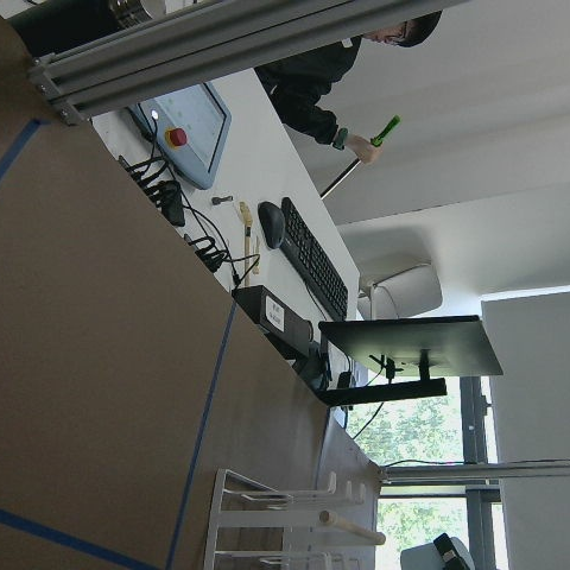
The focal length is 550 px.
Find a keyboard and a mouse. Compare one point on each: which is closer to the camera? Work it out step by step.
Keyboard: pixel (301, 248), depth ≈ 138.9 cm
Mouse: pixel (270, 213), depth ≈ 123.4 cm
Compare the depths: 123.4 < 138.9
Closer to the camera: mouse
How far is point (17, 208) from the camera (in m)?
0.52
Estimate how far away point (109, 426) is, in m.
0.59
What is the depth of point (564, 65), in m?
2.51
